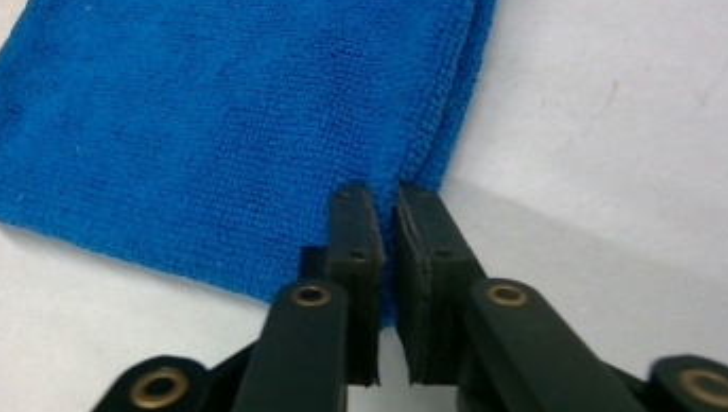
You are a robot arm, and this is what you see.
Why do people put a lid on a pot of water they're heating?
A lid traps heat, so the water boils sooner.

Distance of the spot at <262, 175> from the lens?
4.6 in, roughly.

how far apart the cloth at pixel <209, 96> and the spot at <262, 175>
Somewhere around 1.5 in.

For this image, is the camera closer to the spot at <529, 376> or not, when compared with the spot at <253, 92>?
Yep.

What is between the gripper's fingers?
The edge of a blue cloth.

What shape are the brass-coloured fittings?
Round, like rings.

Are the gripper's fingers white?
No, they're black.

